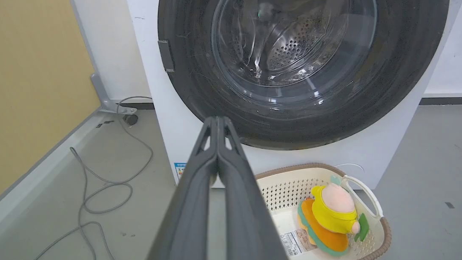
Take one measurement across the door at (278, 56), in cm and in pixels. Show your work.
Physical span ≈ 49.5 cm
Edges: (161, 56), (435, 56)
Span in pixels = 435 - 161 = 274 px
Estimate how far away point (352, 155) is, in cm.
54.2
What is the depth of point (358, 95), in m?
0.421
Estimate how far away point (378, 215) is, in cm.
42.2
